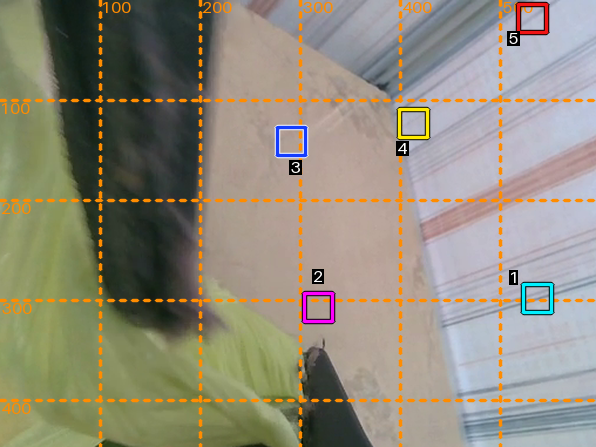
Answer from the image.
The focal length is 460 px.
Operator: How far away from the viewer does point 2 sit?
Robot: 18.0 inches.
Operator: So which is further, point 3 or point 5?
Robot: Point 5.
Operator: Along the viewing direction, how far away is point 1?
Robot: 21.2 inches.
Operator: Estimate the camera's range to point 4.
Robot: 29.8 inches.
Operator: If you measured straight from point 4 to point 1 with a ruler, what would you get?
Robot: 13.6 inches.
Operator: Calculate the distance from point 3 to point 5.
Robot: 15.5 inches.
